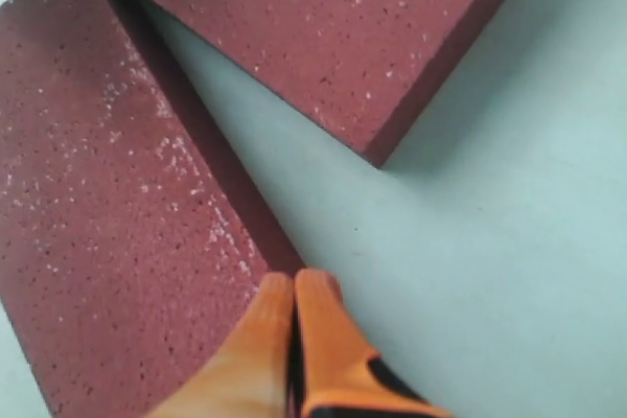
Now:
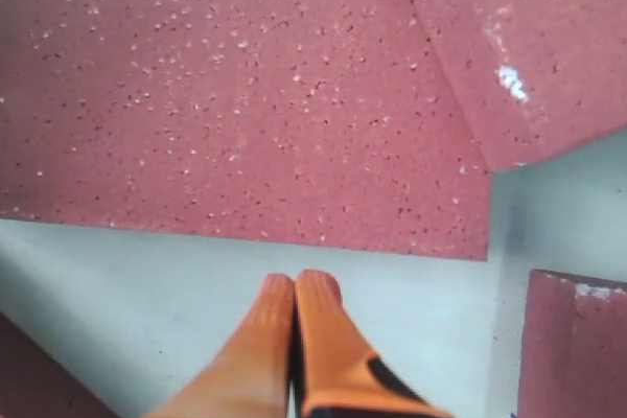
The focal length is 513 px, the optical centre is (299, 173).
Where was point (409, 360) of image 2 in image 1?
[613, 306]
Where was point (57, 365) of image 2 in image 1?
[261, 201]
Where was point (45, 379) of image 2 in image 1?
[254, 205]
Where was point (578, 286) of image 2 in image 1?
out of view
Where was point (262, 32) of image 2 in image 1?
out of view
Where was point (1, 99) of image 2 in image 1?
out of view
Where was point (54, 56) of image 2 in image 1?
out of view
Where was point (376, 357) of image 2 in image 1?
on the gripper
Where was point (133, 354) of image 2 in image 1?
[328, 214]
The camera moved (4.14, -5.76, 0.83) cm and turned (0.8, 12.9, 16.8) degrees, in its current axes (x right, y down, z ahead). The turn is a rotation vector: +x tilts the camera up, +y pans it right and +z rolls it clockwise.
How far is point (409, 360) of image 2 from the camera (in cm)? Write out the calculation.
Match in image 1: (613, 306)
Lens distortion: small
Without the rotation = (613, 306) rotated by (-0.8, -12.9, -16.8) degrees = (496, 228)
Shift in y = 228 - 360 = -132 px
Pixels from centre = 228 - 173 = 55 px
Depth = (focal length * move down - pixels from centre * move ahead) / shift = (513 * (-5.76) - 55 * 0.83) / (-132) = (-2954.88 - 45.65) / (-132) = -3000.53 / (-132) = 22.7 cm
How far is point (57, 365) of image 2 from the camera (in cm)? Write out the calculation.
Match in image 1: (261, 201)
Lens distortion: small
Without the rotation = (261, 201) rotated by (-0.8, -12.9, -16.8) degrees = (154, 237)
Shift in y = 237 - 365 = -128 px
Pixels from centre = 237 - 173 = 64 px
Depth = (focal length * move down - pixels from centre * move ahead) / shift = (513 * (-5.76) - 64 * 0.83) / (-128) = (-2954.88 - 53.12) / (-128) = -3008 / (-128) = 23.5 cm
